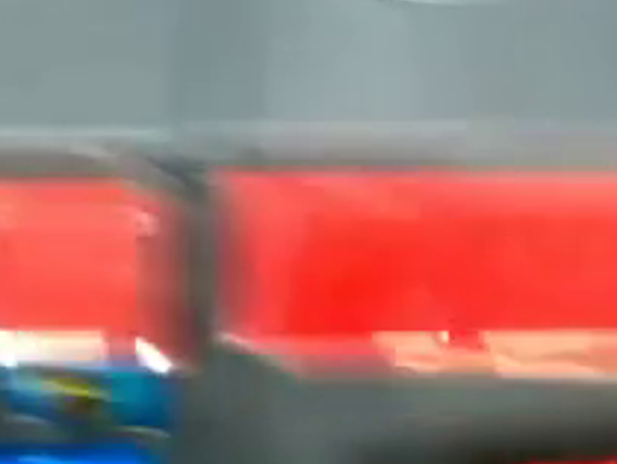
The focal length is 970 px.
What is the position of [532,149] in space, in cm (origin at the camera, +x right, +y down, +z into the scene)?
(4.6, -1.7, 20.0)

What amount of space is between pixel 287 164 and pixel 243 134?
1.1 cm

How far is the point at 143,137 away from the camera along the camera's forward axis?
0.200 metres

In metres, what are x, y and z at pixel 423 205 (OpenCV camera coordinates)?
(0.024, -0.006, 0.202)

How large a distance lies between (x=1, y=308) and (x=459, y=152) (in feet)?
0.342

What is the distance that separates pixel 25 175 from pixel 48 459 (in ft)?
0.874

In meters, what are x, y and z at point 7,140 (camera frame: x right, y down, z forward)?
(-0.063, -0.019, 0.198)

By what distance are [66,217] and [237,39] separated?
0.055m

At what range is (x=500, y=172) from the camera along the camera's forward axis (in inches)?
7.87

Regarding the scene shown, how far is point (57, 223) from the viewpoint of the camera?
20.2 centimetres

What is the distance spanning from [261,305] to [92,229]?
0.132ft

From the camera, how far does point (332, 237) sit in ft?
0.672

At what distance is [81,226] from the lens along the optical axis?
0.202 meters

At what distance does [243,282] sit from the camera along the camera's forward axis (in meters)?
0.210

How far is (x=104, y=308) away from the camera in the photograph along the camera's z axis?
0.212m

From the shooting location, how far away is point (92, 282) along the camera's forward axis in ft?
0.683

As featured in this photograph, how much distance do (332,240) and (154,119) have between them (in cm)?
4.5

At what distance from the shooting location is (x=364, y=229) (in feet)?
0.669
